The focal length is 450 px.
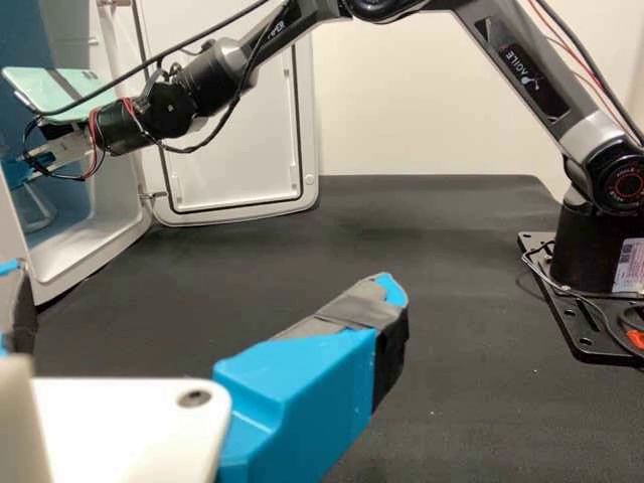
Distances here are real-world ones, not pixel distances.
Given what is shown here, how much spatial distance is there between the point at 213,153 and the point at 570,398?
1.835 feet

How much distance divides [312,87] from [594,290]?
47.1cm

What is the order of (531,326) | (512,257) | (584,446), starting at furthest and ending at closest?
(512,257) → (531,326) → (584,446)

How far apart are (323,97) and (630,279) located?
2.012ft

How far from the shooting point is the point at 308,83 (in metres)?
0.692

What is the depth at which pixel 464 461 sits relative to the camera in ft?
0.986

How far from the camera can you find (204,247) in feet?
2.098

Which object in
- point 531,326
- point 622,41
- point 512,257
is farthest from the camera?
point 622,41

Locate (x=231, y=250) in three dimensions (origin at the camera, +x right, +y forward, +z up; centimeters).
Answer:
(-12.2, 62.4, -1.0)

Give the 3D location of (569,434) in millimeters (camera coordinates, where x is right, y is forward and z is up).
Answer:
(173, 317, -133)

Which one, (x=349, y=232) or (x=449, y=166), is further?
(x=449, y=166)

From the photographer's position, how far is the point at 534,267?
20.16 inches

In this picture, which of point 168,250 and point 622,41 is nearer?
point 168,250

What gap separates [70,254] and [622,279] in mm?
622

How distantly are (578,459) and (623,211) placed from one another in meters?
0.227

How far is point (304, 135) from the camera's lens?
0.719 metres

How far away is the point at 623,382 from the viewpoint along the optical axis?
359mm

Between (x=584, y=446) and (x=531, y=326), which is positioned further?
(x=531, y=326)

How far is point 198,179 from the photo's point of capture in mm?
704

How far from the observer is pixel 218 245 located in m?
0.644

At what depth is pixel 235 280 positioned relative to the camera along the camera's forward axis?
54.5 cm

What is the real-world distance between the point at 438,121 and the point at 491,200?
0.215 metres

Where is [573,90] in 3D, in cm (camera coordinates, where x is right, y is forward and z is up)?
(22.8, 41.1, 13.8)
